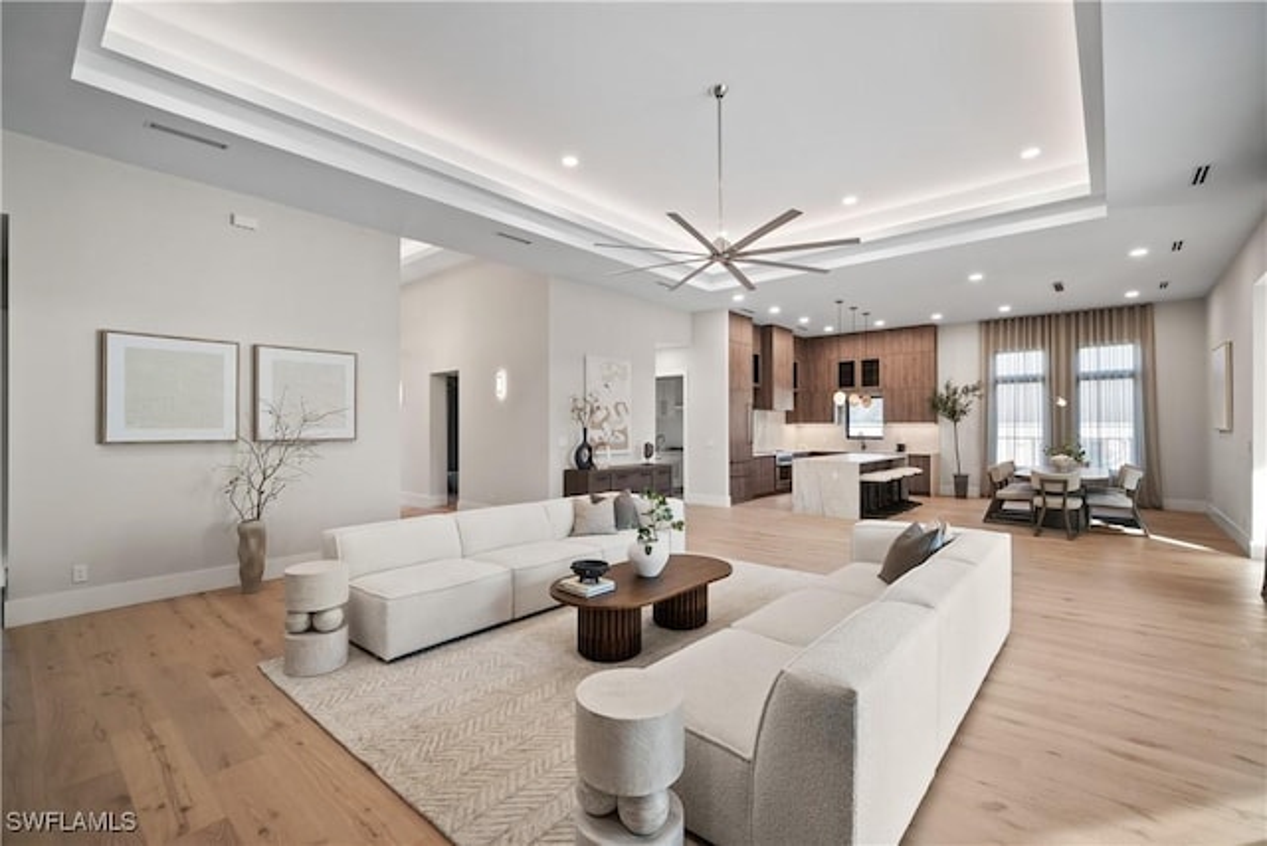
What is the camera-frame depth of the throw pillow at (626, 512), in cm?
497.3
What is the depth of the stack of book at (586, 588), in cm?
329.1
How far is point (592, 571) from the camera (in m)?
3.35
